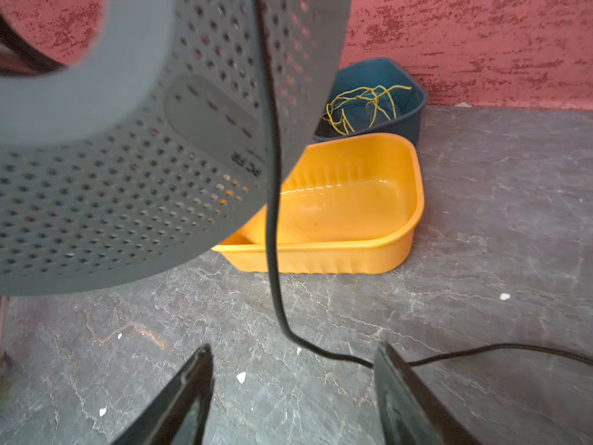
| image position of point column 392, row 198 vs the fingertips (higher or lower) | higher |
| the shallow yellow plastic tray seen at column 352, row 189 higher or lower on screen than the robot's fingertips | higher |
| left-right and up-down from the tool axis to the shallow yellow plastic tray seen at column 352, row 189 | 9.0 cm to the right, 3.8 cm down |
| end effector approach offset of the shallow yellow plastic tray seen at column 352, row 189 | 26.5 cm |
